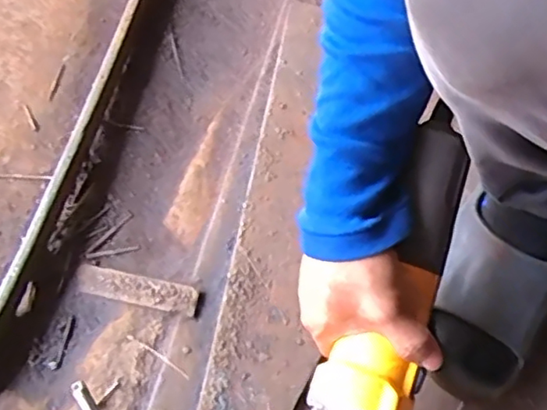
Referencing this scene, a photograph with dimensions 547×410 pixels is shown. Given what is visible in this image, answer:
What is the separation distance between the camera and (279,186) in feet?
1.922

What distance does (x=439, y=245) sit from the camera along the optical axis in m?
0.420

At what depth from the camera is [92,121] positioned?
634mm

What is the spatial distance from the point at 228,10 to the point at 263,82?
12.9cm

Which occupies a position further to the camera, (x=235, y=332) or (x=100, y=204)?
(x=100, y=204)

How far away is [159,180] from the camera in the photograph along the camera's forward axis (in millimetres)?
639

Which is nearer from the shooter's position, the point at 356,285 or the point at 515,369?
the point at 356,285

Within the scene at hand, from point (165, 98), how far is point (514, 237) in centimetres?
39.8

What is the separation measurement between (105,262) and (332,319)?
11.37 inches

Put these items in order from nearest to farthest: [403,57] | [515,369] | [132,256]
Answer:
1. [403,57]
2. [515,369]
3. [132,256]

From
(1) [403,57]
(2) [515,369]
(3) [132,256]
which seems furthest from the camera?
(3) [132,256]

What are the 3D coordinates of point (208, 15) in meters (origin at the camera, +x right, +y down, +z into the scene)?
(-0.077, -0.225, 0.720)

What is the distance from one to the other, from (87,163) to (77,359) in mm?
201

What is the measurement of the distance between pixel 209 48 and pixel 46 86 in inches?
7.32

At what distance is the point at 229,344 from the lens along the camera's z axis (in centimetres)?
52.7

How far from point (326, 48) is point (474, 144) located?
11.4cm

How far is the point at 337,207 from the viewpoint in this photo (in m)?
0.378

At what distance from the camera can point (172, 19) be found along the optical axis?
2.338 feet

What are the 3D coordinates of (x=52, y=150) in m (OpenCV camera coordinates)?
(-0.235, -0.059, 0.652)

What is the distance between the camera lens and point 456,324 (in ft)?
1.631

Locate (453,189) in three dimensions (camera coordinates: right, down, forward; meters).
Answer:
(0.127, -0.011, 0.420)

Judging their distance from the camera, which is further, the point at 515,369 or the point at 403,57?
the point at 515,369

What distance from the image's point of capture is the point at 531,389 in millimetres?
516
